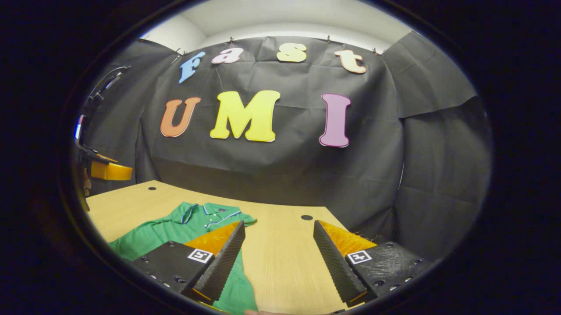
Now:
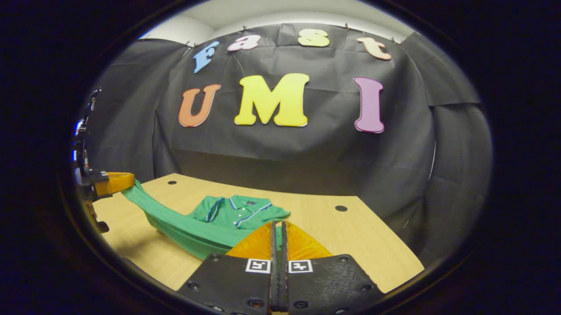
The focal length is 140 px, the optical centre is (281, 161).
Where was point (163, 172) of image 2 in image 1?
[144, 178]
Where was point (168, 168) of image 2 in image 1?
[149, 175]
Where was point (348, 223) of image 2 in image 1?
[311, 231]
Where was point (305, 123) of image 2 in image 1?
[273, 139]
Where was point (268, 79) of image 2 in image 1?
[242, 95]
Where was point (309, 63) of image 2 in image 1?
[283, 80]
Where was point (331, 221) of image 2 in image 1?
[296, 228]
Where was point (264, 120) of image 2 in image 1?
[236, 135]
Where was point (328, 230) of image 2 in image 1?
[290, 236]
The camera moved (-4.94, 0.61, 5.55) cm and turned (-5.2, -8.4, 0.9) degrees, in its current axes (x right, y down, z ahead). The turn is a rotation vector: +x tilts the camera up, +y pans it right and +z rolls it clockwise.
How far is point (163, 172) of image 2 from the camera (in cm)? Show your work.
In image 1: (144, 178)
Lens distortion: too large to triangulate
Depth by eye ~ 72.4 cm
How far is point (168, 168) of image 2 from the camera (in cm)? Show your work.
In image 1: (149, 175)
Lens distortion: too large to triangulate
Depth by eye ~ 73.8 cm
